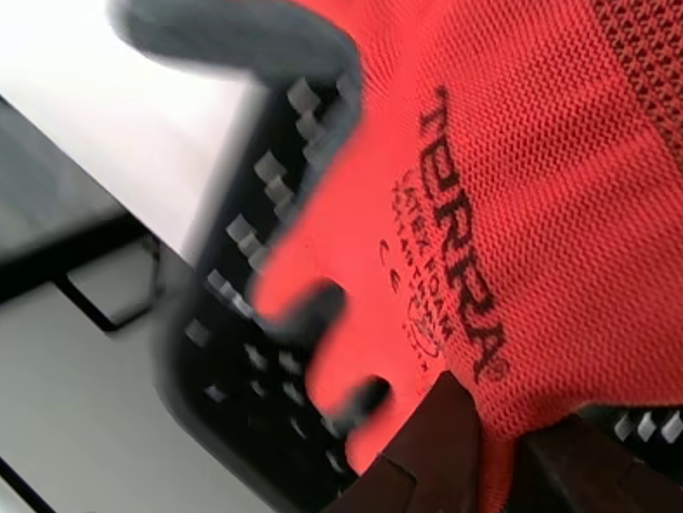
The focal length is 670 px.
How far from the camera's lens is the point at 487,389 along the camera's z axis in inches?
3.40

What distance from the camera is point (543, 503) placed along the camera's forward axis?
7.0 centimetres

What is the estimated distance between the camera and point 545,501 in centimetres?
6.9

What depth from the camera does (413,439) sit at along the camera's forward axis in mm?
77

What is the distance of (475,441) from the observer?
0.078 m

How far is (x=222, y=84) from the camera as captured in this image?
0.862 ft

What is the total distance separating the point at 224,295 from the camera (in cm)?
26.0

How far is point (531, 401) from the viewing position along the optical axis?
8.3 centimetres

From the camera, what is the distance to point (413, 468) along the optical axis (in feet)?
0.229
